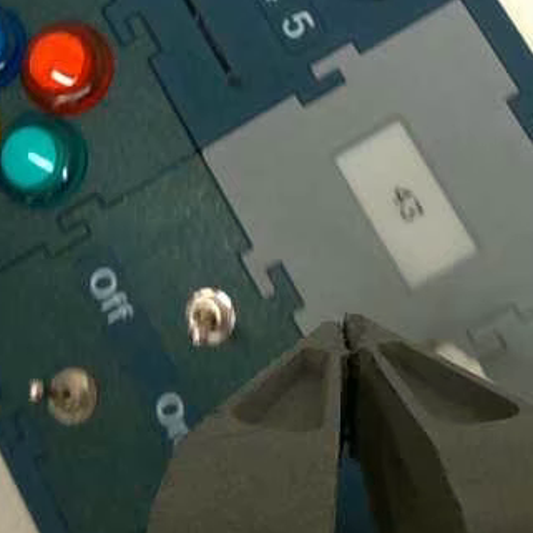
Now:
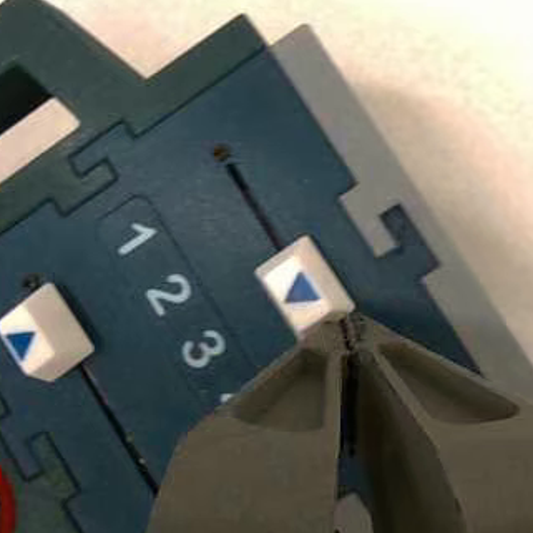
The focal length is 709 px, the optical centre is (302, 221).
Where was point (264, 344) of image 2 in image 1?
out of view
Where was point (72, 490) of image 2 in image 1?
[155, 50]
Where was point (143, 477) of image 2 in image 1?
[206, 40]
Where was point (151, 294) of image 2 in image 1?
out of view
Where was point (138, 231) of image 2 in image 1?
out of view
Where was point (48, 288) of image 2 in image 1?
out of view
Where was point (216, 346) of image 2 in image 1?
out of view
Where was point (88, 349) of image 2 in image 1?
out of view
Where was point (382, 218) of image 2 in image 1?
out of view
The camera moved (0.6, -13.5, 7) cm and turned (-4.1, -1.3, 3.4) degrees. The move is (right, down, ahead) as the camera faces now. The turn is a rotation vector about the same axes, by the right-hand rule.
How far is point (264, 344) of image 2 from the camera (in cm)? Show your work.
In image 1: out of view, so can't triangulate
Estimated depth ~ 15.8 cm
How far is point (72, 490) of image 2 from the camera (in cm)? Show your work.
In image 1: (155, 50)
Lens distortion: small
Corrected for the turn = (155, 50) rotated by (4.1, 1.3, -3.4) degrees = (157, 5)
Shift in y = 5 - 490 = -485 px
Pixels from centre = 5 - 221 = -216 px
Depth = (focal length * move down - pixels from centre * move ahead) / shift = (709 * (-13.5) - (-216) * 7) / (-485) = (-9571.5 - (-1512)) / (-485) = -8059.5 / (-485) = 16.6 cm
